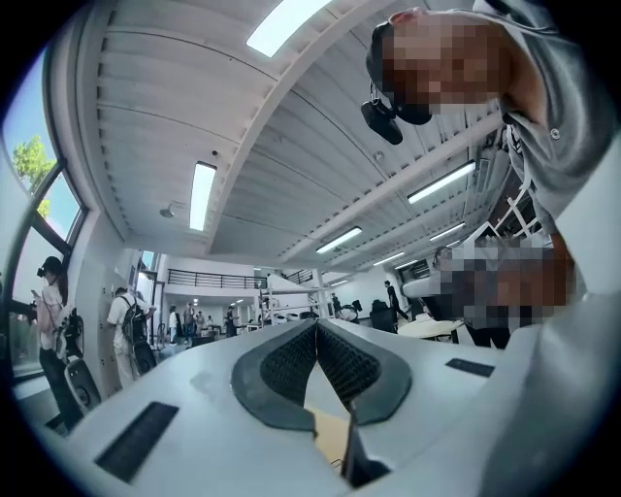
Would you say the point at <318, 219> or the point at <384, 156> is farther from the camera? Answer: The point at <318, 219>.
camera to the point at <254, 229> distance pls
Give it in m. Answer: 2.71 m.
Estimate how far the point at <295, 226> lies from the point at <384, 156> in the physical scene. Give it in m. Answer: 1.96 m.
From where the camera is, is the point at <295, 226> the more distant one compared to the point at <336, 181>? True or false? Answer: True.
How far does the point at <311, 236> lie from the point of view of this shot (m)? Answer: 3.19 m.
